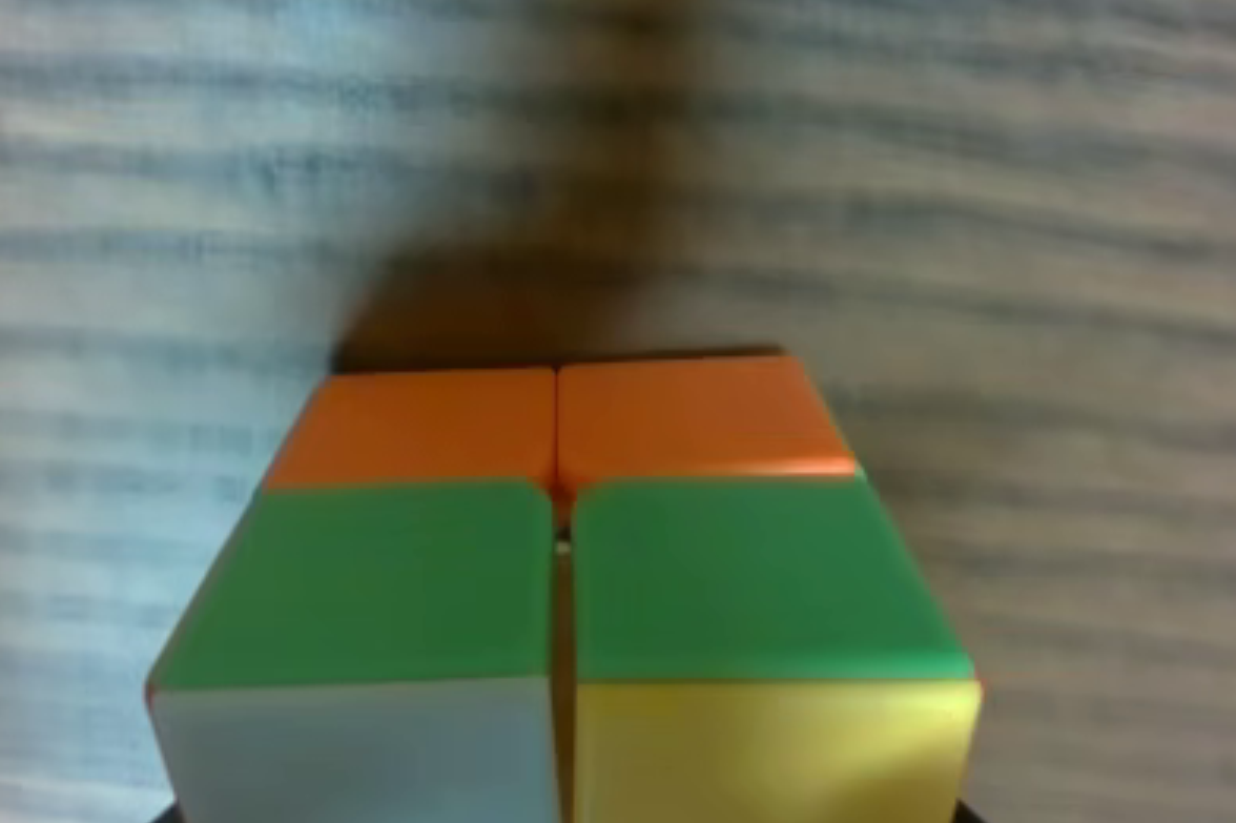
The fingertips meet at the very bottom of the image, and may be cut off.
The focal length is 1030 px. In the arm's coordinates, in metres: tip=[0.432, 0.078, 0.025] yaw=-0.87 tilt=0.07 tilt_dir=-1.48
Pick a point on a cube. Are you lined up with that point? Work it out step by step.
Cube: at (562, 663)
Spot straight below the gripper: (553, 615)
Error right in the picture ≈ 0.000 m
Error up in the picture ≈ 0.030 m, ignoring height (the point only appears below the landing spot because of the viewpoint)
Picture right, in the arm's axes = (cos(yaw), sin(yaw)) = (cos(-0.87), sin(-0.87)) = (0.645, -0.764)
Picture up, in the arm's axes = (-sin(yaw), cos(yaw)) = (0.764, 0.645)
Move = error right × picture right + error up × picture up = 0.000 × (0.645, -0.764) + 0.030 × (0.764, 0.645) = (0.023, 0.019) m
Goal = tip + move = (0.432, 0.078) + (0.023, 0.019) = (0.455, 0.097) m
Length of the move = √(0.023² + 0.019²) = 0.030 m
Lined up (within 0.02 m)? 0.030 ≥ 0.02, so no
